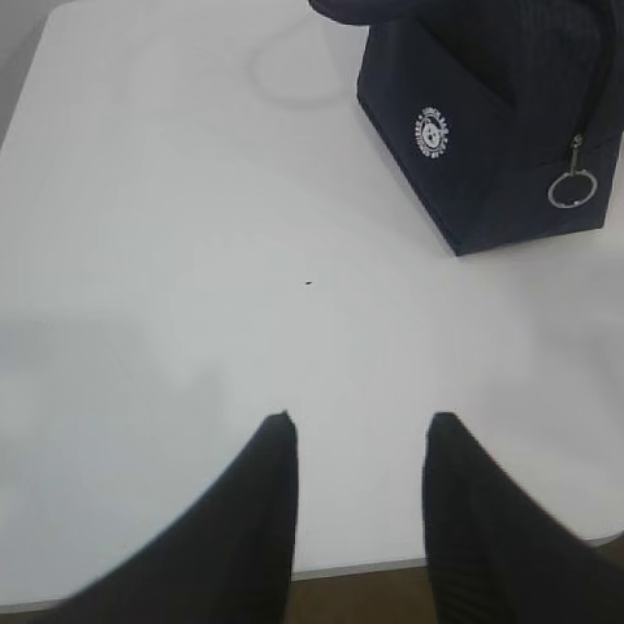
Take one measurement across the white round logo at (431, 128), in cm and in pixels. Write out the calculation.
Actual span: about 3.4 cm
Edges: (431, 108), (431, 157)
Apparent span = 157 - 108 = 49 px
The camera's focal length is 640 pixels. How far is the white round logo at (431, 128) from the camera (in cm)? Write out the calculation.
Distance = focal length * actual span / apparent span = 640 * 3.4 / 49 = 44.4 cm
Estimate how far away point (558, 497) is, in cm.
35.5
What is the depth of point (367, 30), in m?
0.644
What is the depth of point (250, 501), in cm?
8.6
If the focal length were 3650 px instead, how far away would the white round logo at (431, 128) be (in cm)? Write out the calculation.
Distance = focal length * actual span / apparent span = 3650 * 3.4 / 49 = 253.3 cm
